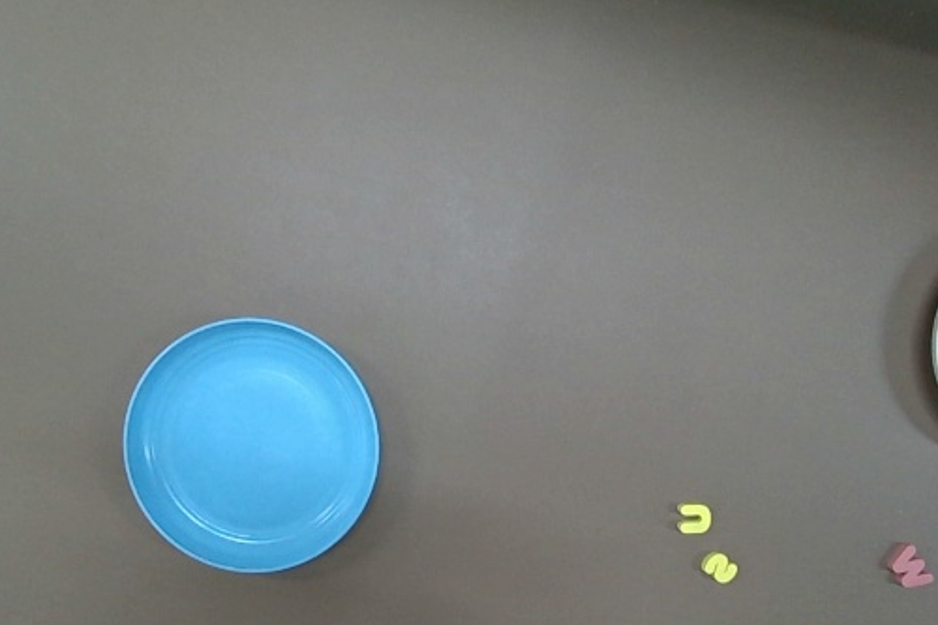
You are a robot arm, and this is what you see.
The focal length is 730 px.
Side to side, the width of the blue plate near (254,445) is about 20 centimeters.
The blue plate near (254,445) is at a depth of 58 centimeters.
